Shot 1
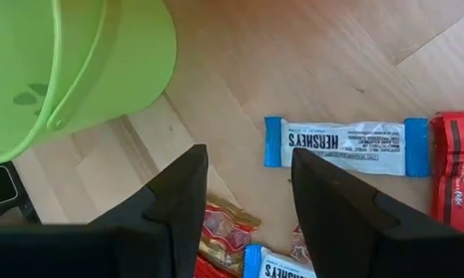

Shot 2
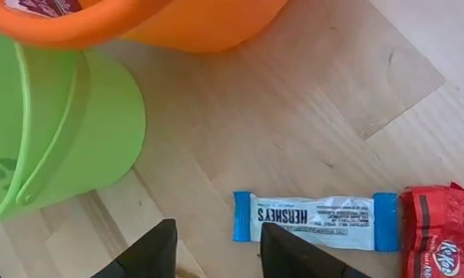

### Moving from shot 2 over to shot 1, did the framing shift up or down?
down

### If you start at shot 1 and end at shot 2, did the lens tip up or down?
up

